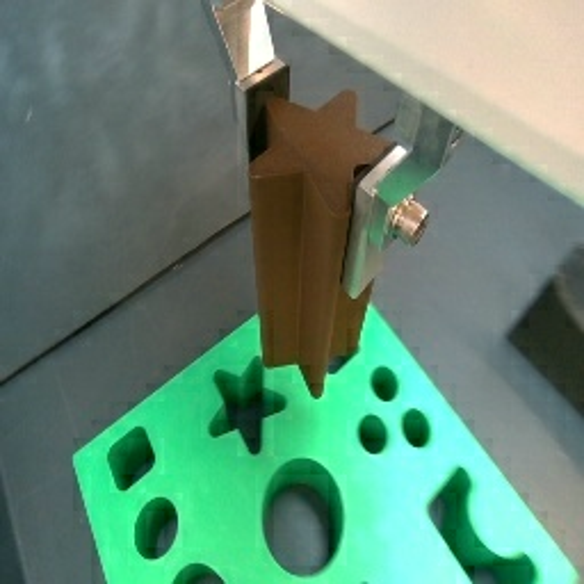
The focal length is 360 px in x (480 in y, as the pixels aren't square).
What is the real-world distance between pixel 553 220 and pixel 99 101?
493 mm

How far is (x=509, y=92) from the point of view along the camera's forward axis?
6.0cm

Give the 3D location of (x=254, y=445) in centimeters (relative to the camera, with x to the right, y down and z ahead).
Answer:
(-2.4, 8.9, 28.1)

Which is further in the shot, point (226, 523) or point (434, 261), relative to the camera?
point (434, 261)

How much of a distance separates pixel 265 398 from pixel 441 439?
0.124 meters

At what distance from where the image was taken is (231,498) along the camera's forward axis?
0.223 m

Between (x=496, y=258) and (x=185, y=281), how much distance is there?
0.330 metres

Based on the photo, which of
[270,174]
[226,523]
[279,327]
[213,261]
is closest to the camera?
[270,174]

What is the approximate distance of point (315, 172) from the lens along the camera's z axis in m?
0.121

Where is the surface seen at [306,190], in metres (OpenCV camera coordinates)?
(0.007, -0.027, 0.123)

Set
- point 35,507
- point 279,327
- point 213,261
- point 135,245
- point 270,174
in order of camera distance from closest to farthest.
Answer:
1. point 270,174
2. point 279,327
3. point 35,507
4. point 135,245
5. point 213,261

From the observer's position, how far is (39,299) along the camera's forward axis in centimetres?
30.8

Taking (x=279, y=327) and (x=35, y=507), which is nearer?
(x=279, y=327)

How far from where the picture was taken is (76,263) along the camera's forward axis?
318 mm

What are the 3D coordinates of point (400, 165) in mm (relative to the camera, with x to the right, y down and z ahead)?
(34, -29, 105)

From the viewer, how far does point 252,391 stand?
28.8cm

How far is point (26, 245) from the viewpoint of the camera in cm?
29.9

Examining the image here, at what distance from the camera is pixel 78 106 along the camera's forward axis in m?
0.306

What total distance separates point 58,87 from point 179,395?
8.77 inches

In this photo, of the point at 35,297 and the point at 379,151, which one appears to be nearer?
the point at 379,151

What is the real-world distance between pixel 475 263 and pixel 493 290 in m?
0.029

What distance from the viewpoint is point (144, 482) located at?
0.741 feet

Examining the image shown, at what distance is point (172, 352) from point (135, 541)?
13.1 centimetres
